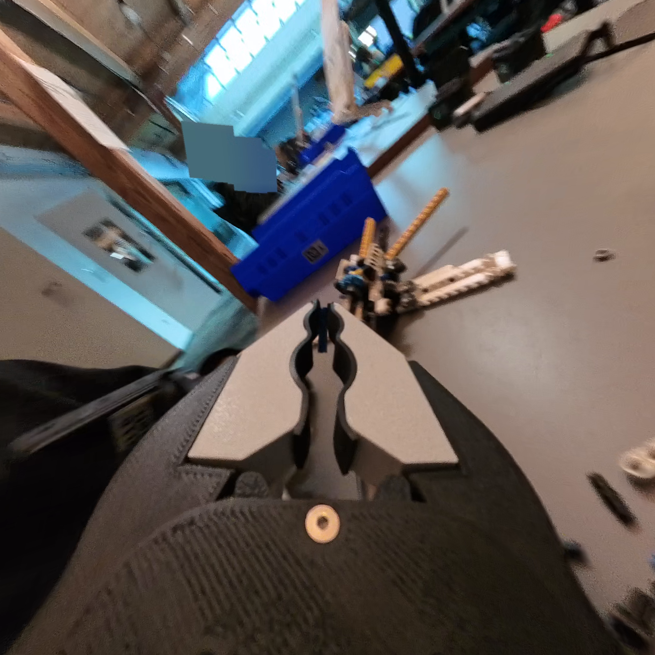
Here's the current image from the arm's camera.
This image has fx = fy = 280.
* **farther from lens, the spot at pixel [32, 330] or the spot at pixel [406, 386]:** the spot at pixel [32, 330]
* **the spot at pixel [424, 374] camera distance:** 8.9 centimetres
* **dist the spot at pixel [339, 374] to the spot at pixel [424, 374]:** 3.5 centimetres
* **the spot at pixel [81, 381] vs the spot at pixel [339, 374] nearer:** the spot at pixel [339, 374]
